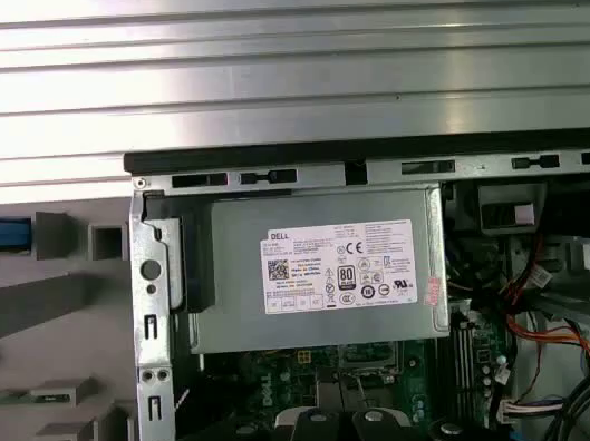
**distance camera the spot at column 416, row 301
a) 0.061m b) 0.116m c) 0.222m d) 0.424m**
c

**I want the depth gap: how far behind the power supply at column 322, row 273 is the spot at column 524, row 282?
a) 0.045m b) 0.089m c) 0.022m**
b

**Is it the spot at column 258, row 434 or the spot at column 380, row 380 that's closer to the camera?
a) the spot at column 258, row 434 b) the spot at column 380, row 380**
a

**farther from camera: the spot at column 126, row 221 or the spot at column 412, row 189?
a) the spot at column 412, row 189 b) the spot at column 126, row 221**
b

